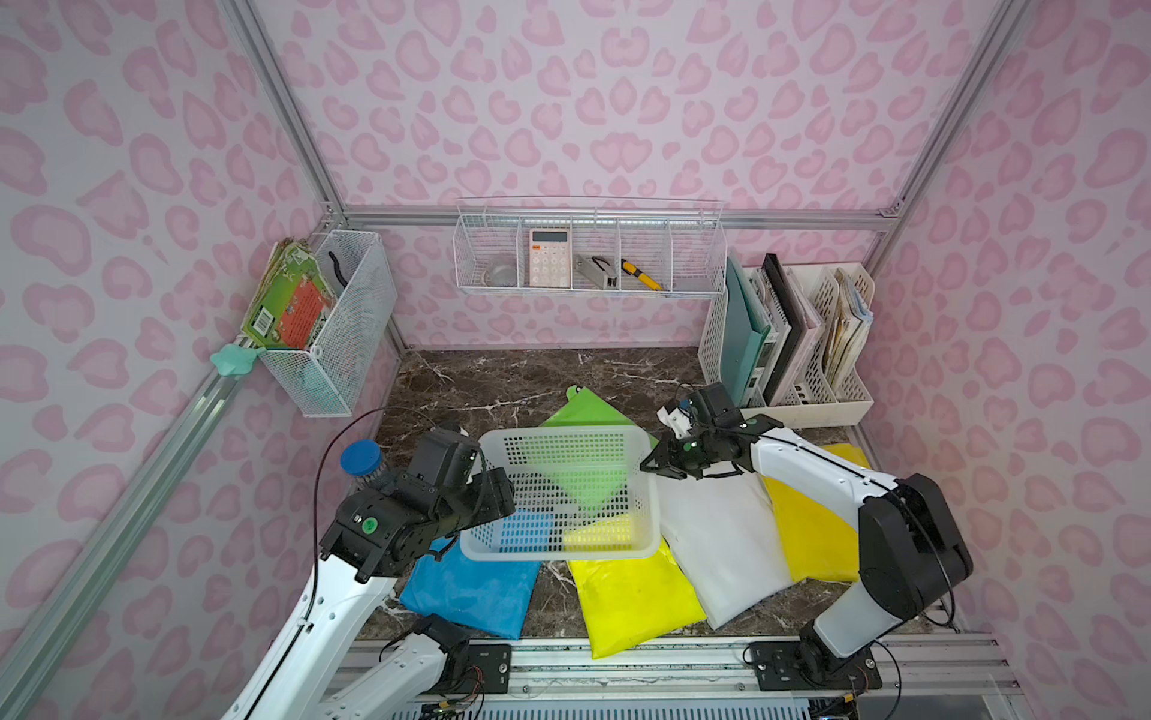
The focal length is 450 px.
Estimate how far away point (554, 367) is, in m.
1.192
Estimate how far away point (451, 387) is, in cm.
115.2
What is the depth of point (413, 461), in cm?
49.0
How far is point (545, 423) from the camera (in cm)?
106.0
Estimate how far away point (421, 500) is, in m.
0.482
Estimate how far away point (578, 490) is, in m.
0.929
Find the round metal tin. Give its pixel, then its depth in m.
(497, 275), 0.953 m
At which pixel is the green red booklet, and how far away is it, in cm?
(294, 294), 74.5 cm
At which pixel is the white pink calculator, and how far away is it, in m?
(550, 253), 0.966 m
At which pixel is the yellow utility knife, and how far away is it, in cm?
(626, 266), 100.7 cm
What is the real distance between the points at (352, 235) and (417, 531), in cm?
72.2
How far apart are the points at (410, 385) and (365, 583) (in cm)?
81.4
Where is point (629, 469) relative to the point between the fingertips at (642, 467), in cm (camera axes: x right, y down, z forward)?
-1.9, 2.0, 8.7
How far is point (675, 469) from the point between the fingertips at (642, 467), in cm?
10.0
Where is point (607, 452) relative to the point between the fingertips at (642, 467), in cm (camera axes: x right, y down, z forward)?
-6.5, -1.8, 8.0
